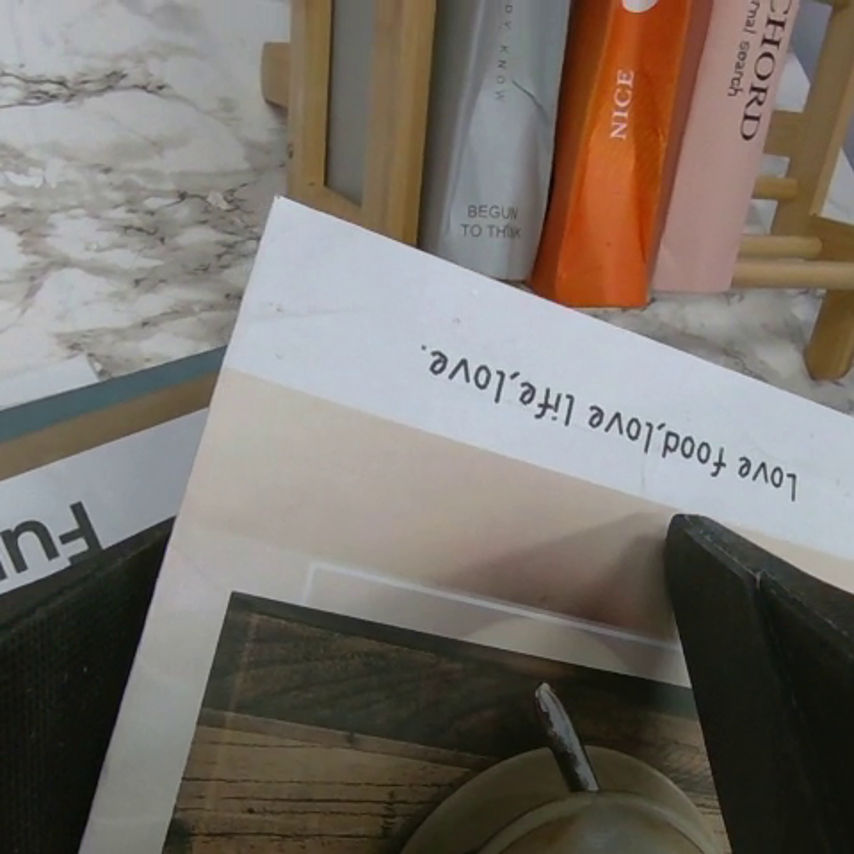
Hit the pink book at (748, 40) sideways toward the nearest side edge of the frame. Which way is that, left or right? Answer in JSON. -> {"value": "right"}
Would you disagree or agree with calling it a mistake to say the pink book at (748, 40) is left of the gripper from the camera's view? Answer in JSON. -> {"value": "agree"}
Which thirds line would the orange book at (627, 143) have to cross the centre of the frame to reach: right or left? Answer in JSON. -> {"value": "left"}
